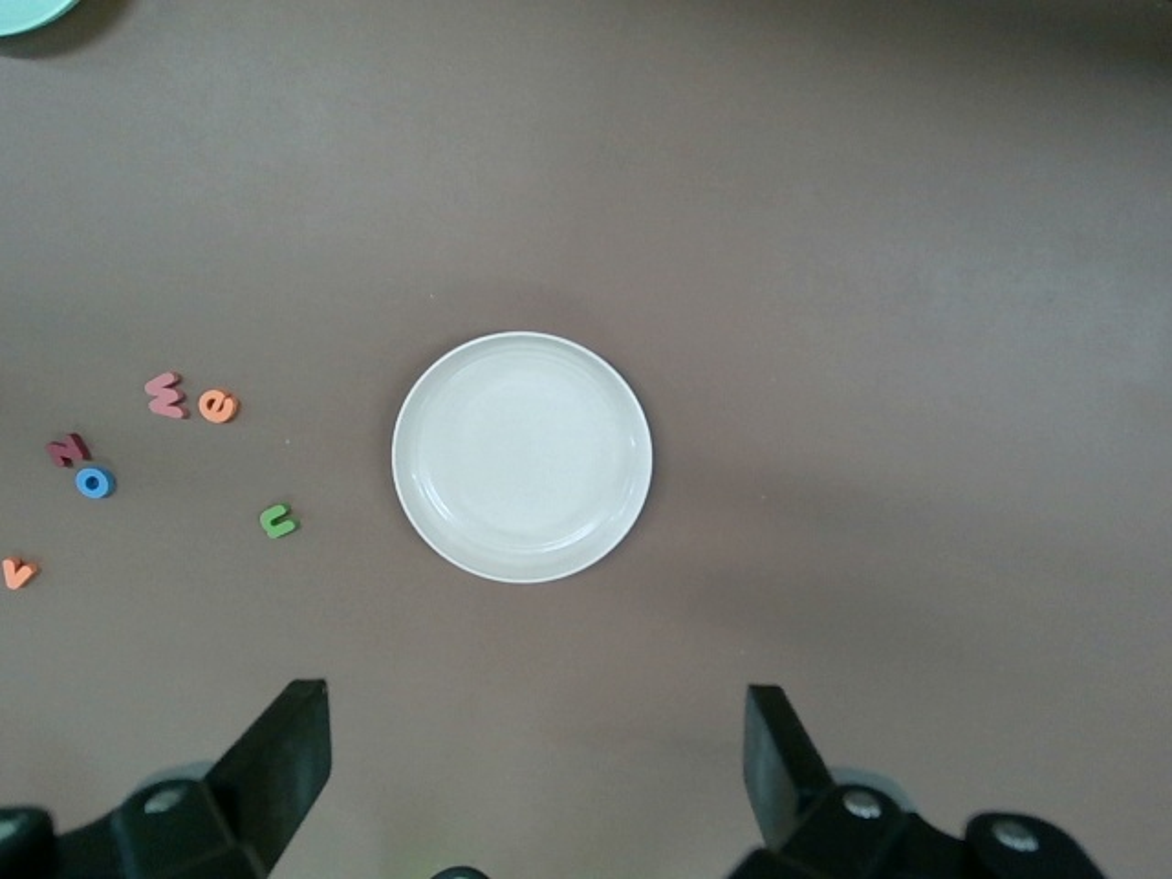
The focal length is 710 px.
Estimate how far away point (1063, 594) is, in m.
0.605
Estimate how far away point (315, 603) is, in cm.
59.4
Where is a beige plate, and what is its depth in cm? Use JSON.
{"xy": [522, 458], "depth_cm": 56.2}
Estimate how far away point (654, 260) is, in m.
0.536
